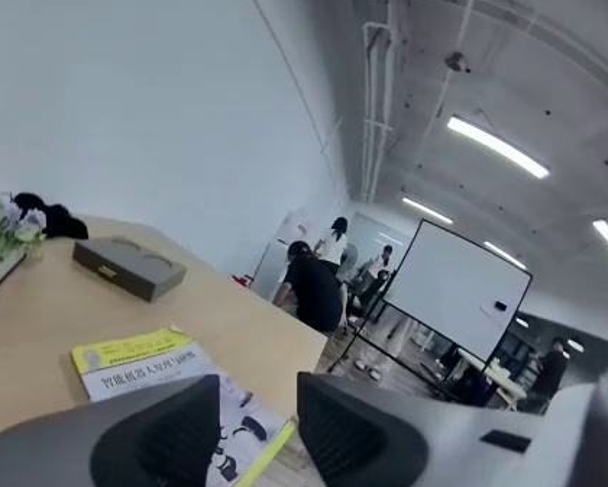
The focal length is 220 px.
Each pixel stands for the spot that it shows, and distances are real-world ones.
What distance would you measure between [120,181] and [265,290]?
2049mm

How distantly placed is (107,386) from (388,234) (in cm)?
560.8

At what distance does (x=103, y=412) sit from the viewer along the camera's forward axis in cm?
3.7

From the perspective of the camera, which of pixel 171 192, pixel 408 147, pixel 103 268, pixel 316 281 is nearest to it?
pixel 103 268

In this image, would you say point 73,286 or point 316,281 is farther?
point 316,281

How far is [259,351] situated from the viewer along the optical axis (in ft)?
1.450

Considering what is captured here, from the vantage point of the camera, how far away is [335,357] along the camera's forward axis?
7.673ft

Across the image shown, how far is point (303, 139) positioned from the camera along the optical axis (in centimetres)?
224.5

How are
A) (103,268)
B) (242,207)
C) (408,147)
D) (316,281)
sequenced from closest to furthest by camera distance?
(103,268)
(316,281)
(242,207)
(408,147)

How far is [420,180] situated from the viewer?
17.666ft

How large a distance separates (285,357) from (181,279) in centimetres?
35.8

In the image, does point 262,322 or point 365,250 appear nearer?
point 262,322

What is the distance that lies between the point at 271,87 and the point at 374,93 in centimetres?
145.1

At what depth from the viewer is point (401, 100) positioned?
129.69 inches

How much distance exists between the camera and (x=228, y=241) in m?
1.755

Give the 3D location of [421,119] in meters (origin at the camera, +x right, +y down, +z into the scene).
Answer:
(2.177, -2.225, 3.645)

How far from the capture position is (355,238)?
5504mm

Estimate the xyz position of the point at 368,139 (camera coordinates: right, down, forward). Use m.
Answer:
(1.016, -1.581, 3.286)

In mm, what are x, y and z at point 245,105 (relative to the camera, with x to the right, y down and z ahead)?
(-340, -904, 1275)

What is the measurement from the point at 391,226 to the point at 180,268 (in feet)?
17.688

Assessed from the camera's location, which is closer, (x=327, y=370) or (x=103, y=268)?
(x=103, y=268)

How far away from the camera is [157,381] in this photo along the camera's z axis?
0.672 ft

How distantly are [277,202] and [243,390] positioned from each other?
213.6 centimetres
